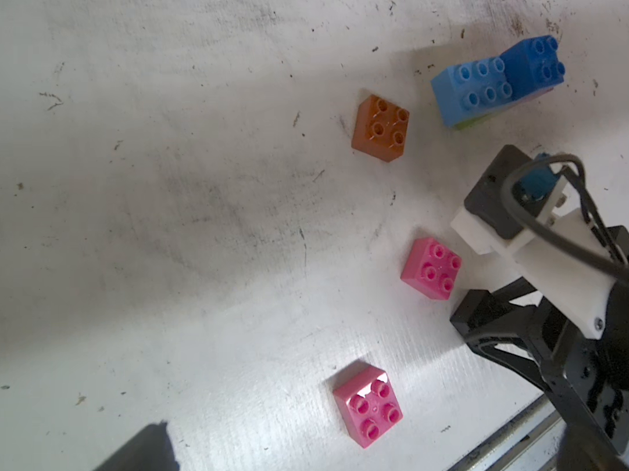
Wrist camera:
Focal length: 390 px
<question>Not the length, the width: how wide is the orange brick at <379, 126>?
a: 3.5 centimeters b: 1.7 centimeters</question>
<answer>a</answer>
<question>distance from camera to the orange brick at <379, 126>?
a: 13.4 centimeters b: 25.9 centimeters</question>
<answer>b</answer>
